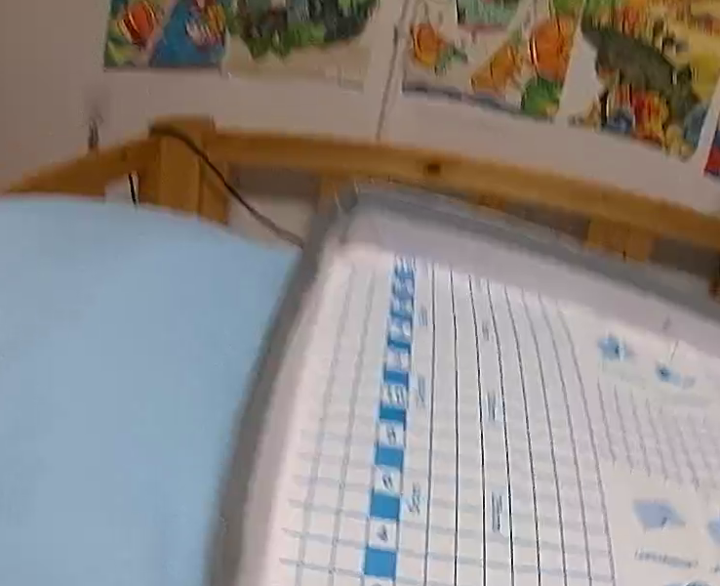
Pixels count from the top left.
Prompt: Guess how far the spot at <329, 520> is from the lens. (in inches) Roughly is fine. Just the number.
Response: 7

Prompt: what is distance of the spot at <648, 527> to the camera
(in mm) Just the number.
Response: 197

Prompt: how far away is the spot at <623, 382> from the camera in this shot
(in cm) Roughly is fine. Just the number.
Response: 27

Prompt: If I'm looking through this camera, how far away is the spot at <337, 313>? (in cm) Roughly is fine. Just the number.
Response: 26

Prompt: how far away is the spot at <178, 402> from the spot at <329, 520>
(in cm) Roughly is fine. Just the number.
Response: 7

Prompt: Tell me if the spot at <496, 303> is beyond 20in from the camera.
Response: nope

